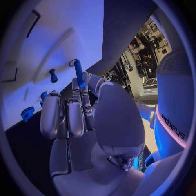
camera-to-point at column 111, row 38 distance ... 0.113 metres
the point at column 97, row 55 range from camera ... 0.160 metres
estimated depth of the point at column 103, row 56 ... 0.197 metres
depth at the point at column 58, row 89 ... 0.193 metres
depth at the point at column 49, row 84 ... 0.113 metres
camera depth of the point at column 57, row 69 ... 0.092 metres
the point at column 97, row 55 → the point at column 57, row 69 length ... 0.125 metres
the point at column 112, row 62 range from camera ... 0.342 metres
